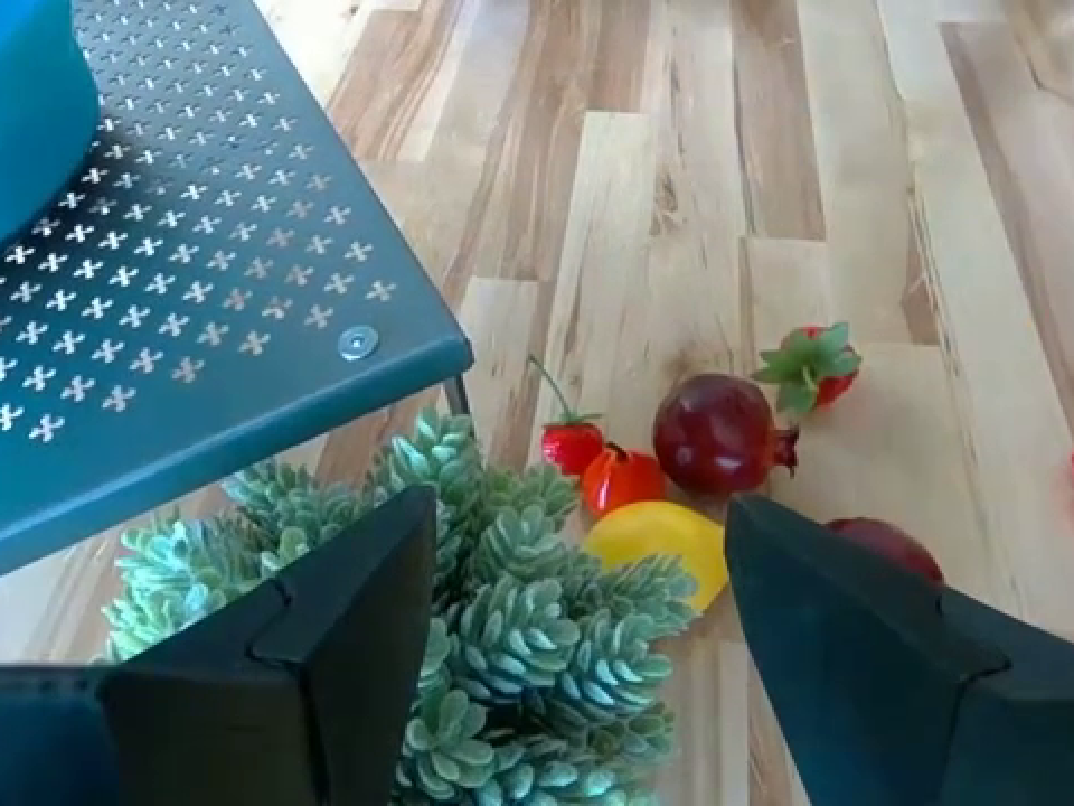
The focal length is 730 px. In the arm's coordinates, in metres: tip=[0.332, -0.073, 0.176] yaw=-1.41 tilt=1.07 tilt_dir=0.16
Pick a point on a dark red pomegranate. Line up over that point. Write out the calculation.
Dark red pomegranate: pixel (719, 444)
Going straight down, the gripper lands at: (571, 642)
Offset right in the picture: about 0.065 m
Offset up in the picture: about 0.113 m
Picture right, in the arm's axes = (cos(yaw), sin(yaw)) = (cos(-1.41), sin(-1.41)) = (0.160, -0.987)
Picture up, in the arm's axes = (-sin(yaw), cos(yaw)) = (0.987, 0.160)
Move = offset right * picture right + offset up * picture up = 0.065 * (0.160, -0.987) + 0.113 * (0.987, 0.160) = (0.122, -0.046) m
New position = tip + move = (0.332, -0.073) + (0.122, -0.046) = (0.454, -0.119) m
Length of the move = sqrt(0.122^2 + (-0.046)^2) = 0.130 m
Already lined up (within 0.02 m)? 0.130 >= 0.02, so no
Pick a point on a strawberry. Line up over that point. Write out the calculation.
Strawberry: pixel (813, 366)
Going straight down, the gripper lands at: (571, 642)
Offset right in the picture: about 0.114 m
Offset up in the picture: about 0.158 m
Picture right, in the arm's axes = (cos(yaw), sin(yaw)) = (cos(-1.41), sin(-1.41)) = (0.160, -0.987)
Picture up, in the arm's axes = (-sin(yaw), cos(yaw)) = (0.987, 0.160)
Move = offset right * picture right + offset up * picture up = 0.114 * (0.160, -0.987) + 0.158 * (0.987, 0.160) = (0.174, -0.087) m
New position = tip + move = (0.332, -0.073) + (0.174, -0.087) = (0.506, -0.160) m
Length of the move = sqrt(0.174^2 + (-0.087)^2) = 0.195 m
Already lined up (within 0.02 m)? 0.195 >= 0.02, so no
